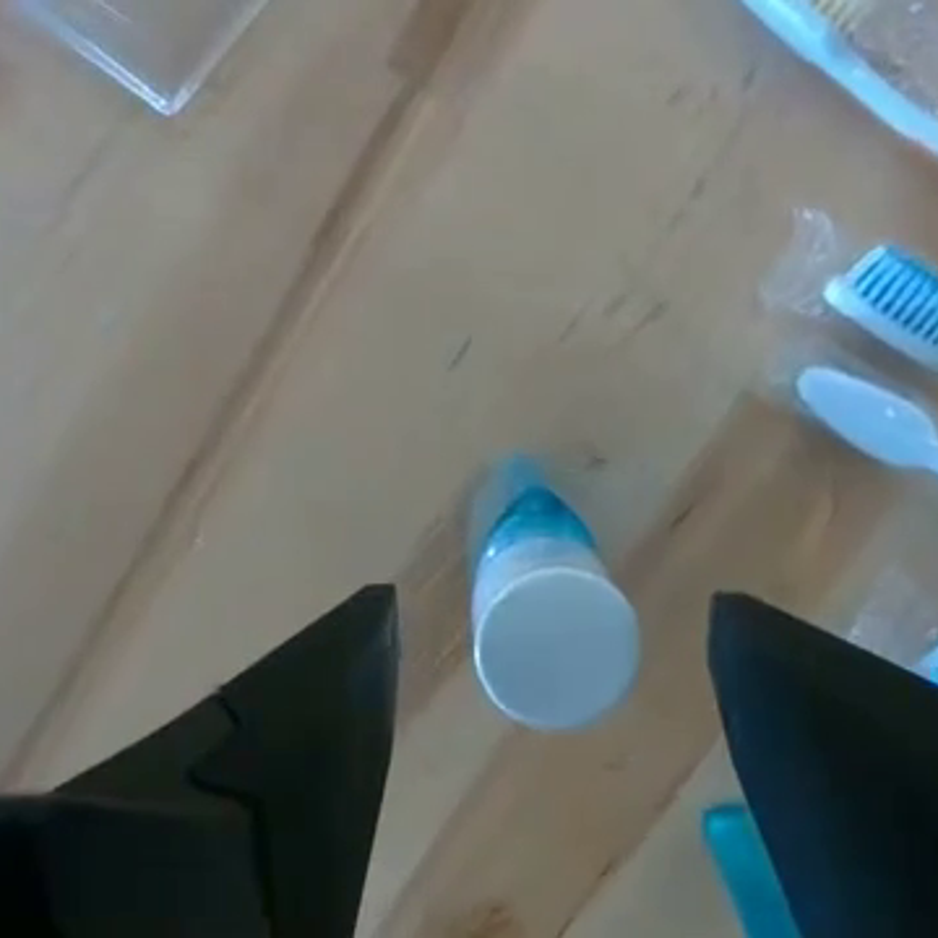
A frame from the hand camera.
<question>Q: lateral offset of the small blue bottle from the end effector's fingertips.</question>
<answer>Left 1 mm.</answer>
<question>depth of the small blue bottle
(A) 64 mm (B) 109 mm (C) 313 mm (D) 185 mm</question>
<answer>(B)</answer>
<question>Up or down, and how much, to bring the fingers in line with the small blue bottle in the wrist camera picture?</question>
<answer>Up 3 mm.</answer>
